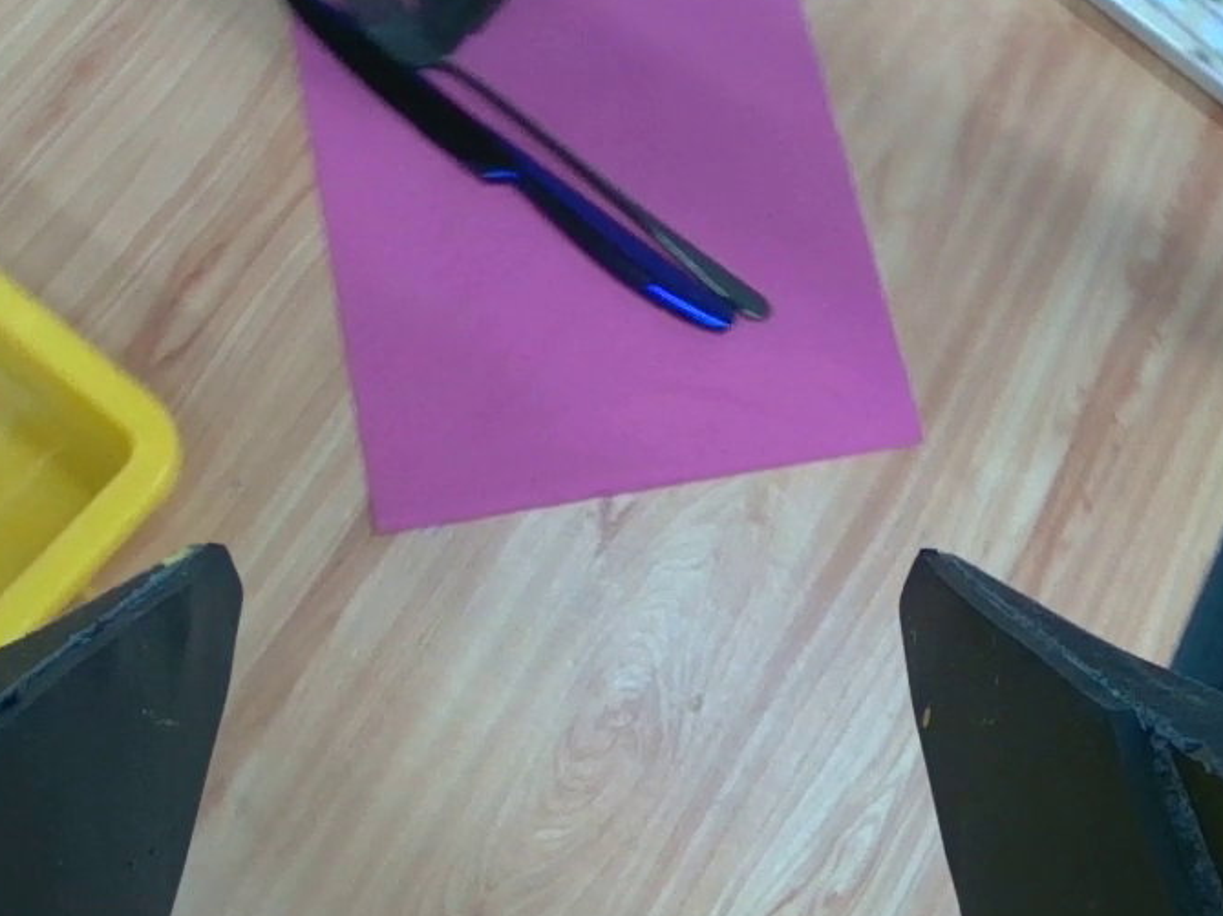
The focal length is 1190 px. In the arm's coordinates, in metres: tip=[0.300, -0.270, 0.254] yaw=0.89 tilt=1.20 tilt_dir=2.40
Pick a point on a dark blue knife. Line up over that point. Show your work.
Dark blue knife: pixel (450, 127)
Spot straight below the gripper: (458, 733)
Gap right in the image: about -0.012 m
Gap up in the image: about 0.212 m
Image right, in the arm's axes = (cos(yaw), sin(yaw)) = (cos(0.89), sin(0.89)) = (0.629, 0.777)
Image up, in the arm's axes = (-sin(yaw), cos(yaw)) = (-0.777, 0.629)
Move = gap right * image right + gap up * image up = -0.012 * (0.629, 0.777) + 0.212 * (-0.777, 0.629) = (-0.172, 0.124) m
New position = tip + move = (0.300, -0.270) + (-0.172, 0.124) = (0.128, -0.146) m
Distance to move = sqrt((-0.172)^2 + 0.124^2) = 0.212 m
Lined up before the move (within 0.02 m)? 0.212 >= 0.02, so no
